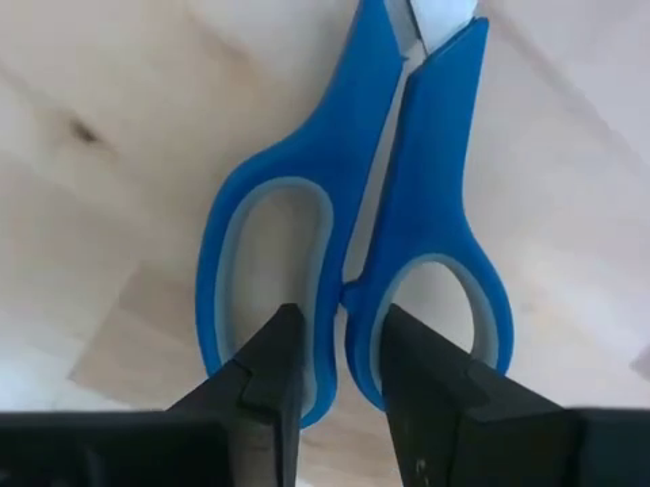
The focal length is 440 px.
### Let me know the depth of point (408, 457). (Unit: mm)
approx. 79 mm

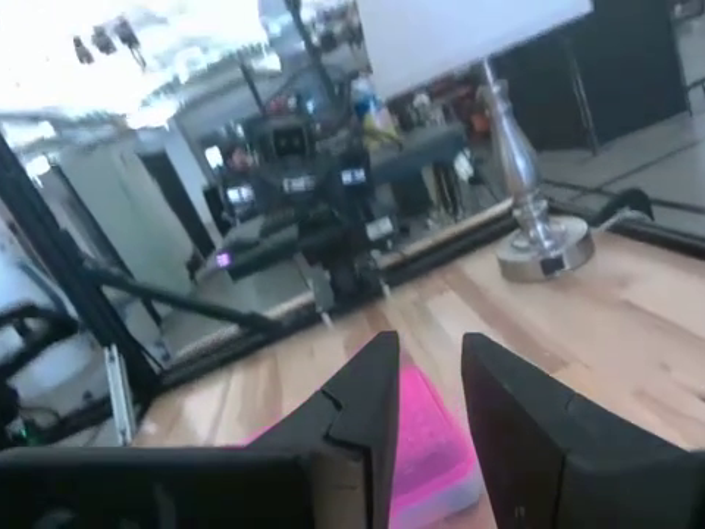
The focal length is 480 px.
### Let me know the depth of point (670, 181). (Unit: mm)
approx. 2752 mm

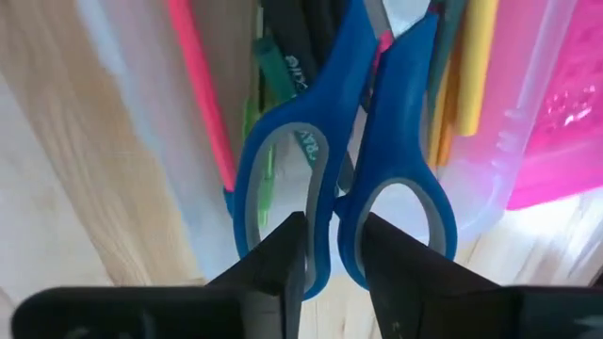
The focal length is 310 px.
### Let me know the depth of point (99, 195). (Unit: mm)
approx. 129 mm

